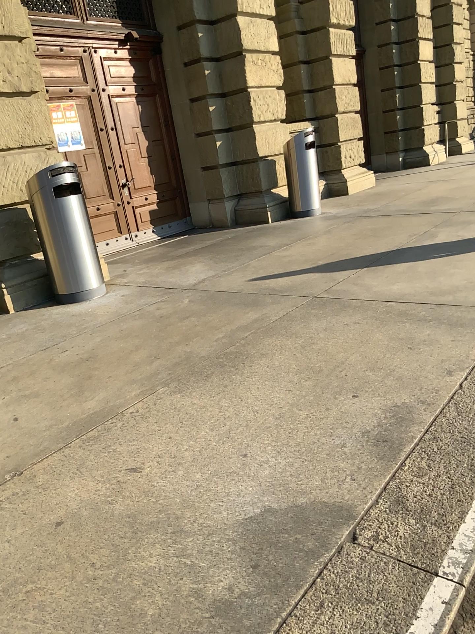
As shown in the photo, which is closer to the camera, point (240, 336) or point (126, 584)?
point (126, 584)

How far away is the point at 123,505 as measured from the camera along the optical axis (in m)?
1.92

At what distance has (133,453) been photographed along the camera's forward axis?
2.24 m

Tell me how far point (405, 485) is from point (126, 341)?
2.27 meters

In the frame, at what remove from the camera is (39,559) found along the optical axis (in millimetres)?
1706

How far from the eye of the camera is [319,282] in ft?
14.0

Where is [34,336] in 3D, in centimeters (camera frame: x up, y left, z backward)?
(-20, 153, -397)

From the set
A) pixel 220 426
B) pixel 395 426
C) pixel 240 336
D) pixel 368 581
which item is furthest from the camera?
pixel 240 336

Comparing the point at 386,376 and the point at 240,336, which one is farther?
the point at 240,336

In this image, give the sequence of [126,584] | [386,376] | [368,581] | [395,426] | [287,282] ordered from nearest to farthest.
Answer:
[368,581]
[126,584]
[395,426]
[386,376]
[287,282]

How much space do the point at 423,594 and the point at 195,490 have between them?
2.81ft

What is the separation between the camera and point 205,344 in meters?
3.32

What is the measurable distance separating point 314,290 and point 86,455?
2348mm

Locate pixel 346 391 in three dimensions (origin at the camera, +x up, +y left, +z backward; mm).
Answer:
(-385, -521, -2484)

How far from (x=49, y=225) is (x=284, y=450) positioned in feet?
11.9

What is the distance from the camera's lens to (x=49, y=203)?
15.8 ft

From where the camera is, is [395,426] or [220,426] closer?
[395,426]

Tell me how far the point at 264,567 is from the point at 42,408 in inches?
67.5

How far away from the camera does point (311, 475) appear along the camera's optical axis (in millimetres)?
1917

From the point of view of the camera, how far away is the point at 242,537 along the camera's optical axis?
5.45ft

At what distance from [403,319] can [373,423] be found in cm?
123

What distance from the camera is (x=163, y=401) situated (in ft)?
8.77

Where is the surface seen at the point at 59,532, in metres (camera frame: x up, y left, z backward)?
(-0.77, 0.62, -1.82)
